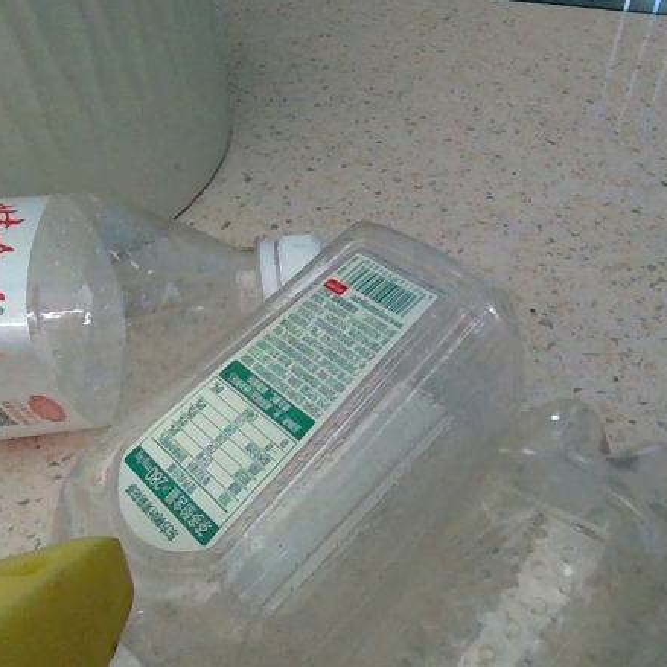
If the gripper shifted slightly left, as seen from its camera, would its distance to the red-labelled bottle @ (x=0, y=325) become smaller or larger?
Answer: smaller
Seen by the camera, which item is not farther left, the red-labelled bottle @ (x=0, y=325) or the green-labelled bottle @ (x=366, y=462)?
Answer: the green-labelled bottle
